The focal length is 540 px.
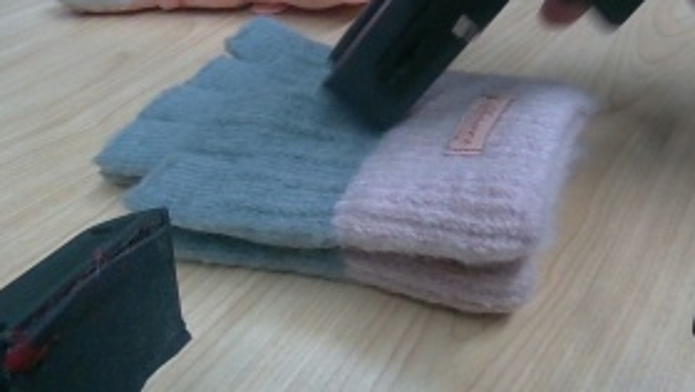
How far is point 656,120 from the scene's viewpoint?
0.20 metres

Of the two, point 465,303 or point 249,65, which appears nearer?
point 465,303

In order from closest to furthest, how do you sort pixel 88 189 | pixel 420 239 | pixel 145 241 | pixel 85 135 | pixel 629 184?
pixel 145 241 → pixel 420 239 → pixel 629 184 → pixel 88 189 → pixel 85 135

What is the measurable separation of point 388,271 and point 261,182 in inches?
1.85

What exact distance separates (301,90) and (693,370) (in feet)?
0.49

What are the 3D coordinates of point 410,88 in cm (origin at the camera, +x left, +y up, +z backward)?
(-1.8, 3.1, -15.4)

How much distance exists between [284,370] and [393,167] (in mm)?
61

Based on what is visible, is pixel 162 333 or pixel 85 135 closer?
pixel 162 333

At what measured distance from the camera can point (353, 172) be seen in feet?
0.52

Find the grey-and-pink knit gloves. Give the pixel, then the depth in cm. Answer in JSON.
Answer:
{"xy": [358, 179], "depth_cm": 15.1}

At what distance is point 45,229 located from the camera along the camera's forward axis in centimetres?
19.0

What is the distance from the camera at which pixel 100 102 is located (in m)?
0.25

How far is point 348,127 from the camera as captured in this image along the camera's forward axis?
0.567 ft

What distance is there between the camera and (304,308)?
0.504ft

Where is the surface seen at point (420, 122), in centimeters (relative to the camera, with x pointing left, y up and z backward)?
(-2.2, 2.2, -16.3)

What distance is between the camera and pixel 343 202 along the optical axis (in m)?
0.15

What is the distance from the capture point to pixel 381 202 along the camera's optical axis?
0.14 m

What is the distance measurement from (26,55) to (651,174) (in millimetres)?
303
